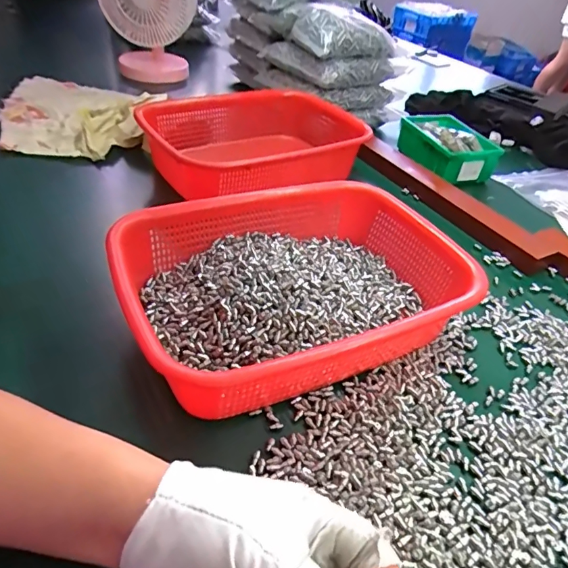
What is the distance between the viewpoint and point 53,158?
1.944ft

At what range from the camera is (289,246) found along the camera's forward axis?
44.5cm

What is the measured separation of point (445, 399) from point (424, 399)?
0.019 meters

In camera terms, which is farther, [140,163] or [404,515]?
[140,163]

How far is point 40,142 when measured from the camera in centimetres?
61.7

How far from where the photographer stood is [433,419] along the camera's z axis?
34.0 cm

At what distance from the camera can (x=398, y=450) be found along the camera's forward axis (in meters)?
0.311

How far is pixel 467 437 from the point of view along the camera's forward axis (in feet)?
1.092

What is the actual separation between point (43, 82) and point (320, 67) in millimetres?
456

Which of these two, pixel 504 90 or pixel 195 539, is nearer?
pixel 195 539

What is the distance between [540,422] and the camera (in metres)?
0.347

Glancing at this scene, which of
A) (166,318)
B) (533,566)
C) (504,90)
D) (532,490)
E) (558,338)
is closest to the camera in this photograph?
(533,566)

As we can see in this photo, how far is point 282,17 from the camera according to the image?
740mm

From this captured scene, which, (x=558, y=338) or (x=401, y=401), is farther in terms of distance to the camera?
(x=558, y=338)

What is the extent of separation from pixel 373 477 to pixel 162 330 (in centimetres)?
19.9

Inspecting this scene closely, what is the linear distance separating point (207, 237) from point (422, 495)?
0.938 feet

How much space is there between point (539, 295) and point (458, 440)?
23.5 centimetres

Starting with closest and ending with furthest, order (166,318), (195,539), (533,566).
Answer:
(195,539) → (533,566) → (166,318)

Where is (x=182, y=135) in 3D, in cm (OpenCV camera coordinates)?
(-14.7, -21.7, 65.0)

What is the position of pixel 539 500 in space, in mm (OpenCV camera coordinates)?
(171, 145, 299)

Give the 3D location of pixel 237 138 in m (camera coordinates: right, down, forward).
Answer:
(-0.075, -0.233, 0.711)

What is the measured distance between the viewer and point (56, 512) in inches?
8.37

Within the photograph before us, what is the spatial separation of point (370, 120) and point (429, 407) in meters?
0.610
